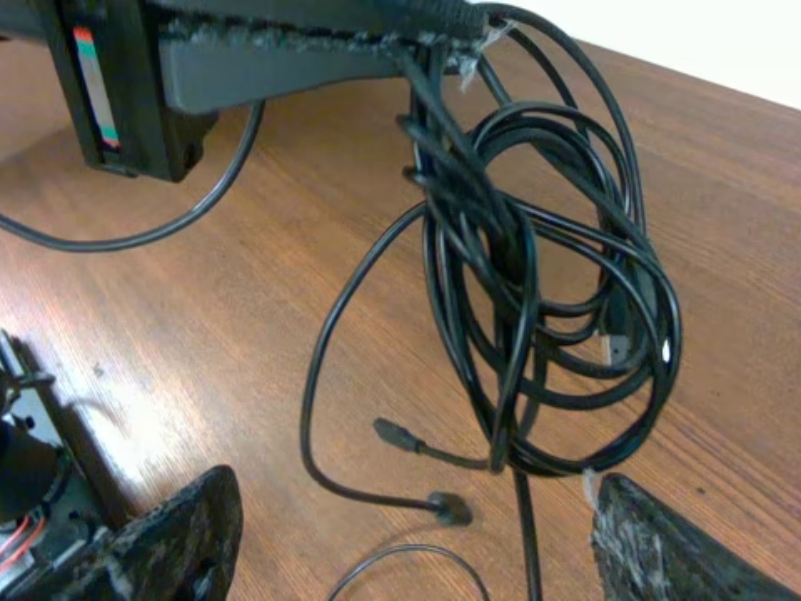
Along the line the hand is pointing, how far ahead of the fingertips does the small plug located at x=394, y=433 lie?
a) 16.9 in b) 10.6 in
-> b)
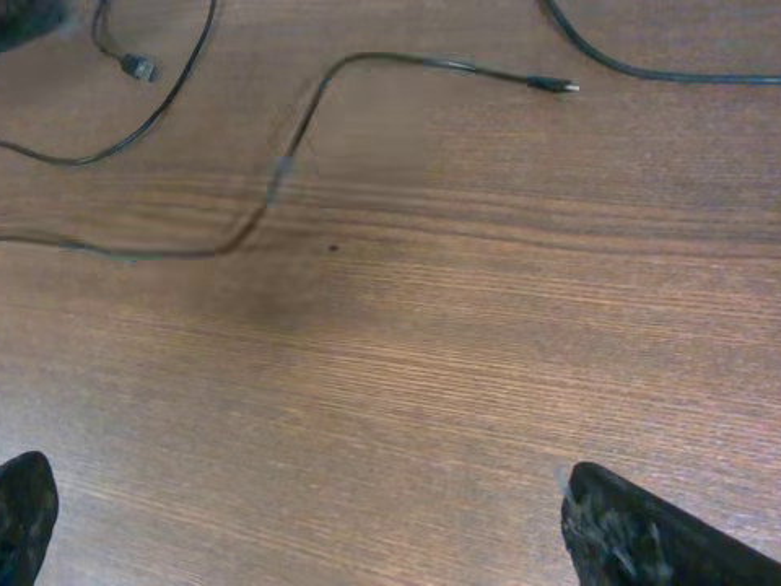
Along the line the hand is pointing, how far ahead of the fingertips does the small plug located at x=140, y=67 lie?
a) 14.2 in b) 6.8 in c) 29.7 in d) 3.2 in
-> a)
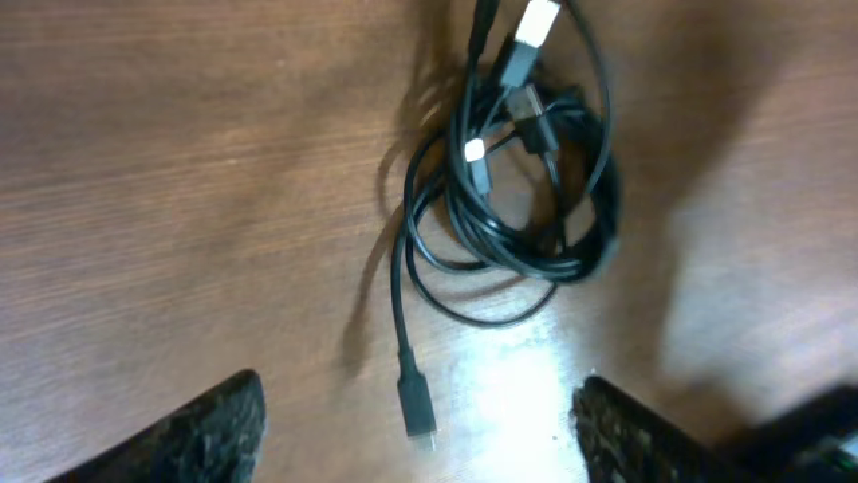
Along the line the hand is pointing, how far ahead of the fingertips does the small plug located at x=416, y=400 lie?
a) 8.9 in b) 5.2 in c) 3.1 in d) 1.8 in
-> c)
